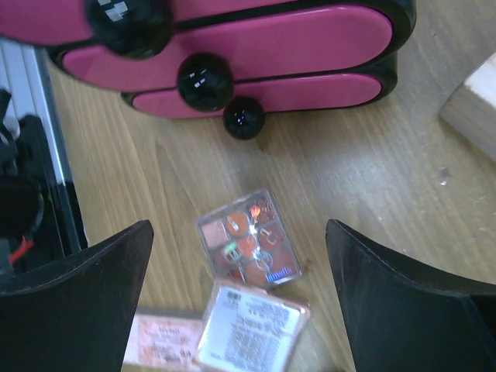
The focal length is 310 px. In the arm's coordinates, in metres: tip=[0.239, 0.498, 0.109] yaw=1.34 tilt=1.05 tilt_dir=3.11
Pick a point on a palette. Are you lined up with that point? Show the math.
Palette: at (245, 240)
Going straight down, the gripper lands at: (278, 229)
Offset right in the image ≈ -0.026 m
Offset up in the image ≈ -0.008 m
Image right, in the arm's axes = (cos(yaw), sin(yaw)) = (cos(1.34), sin(1.34)) = (0.229, 0.973)
Image up, in the arm's axes = (-sin(yaw), cos(yaw)) = (-0.973, 0.229)
Move = offset right × image right + offset up × image up = -0.026 × (0.229, 0.973) + (-0.008) × (-0.973, 0.229) = (0.002, -0.027) m
Target = tip + move = (0.239, 0.498) + (0.002, -0.027) = (0.241, 0.471) m
Length of the move = √(0.002² + (-0.027)²) = 0.027 m
Lined up (within 0.02 m)? 0.027 ≥ 0.02, so no
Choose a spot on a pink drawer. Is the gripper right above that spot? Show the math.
Pink drawer: at (338, 36)
Going straight down, the gripper lands at: (278, 229)
Offset right in the image ≈ 0.052 m
Offset up in the image ≈ 0.083 m
Image right, in the arm's axes = (cos(yaw), sin(yaw)) = (cos(1.34), sin(1.34)) = (0.229, 0.973)
Image up, in the arm's axes = (-sin(yaw), cos(yaw)) = (-0.973, 0.229)
Move = offset right × image right + offset up × image up = 0.052 × (0.229, 0.973) + 0.083 × (-0.973, 0.229) = (-0.069, 0.070) m
Target = tip + move = (0.239, 0.498) + (-0.069, 0.070) = (0.170, 0.568) m
Length of the move = √((-0.069)² + 0.070²) = 0.098 m
Lined up (within 0.02 m)? 0.098 ≥ 0.02, so no
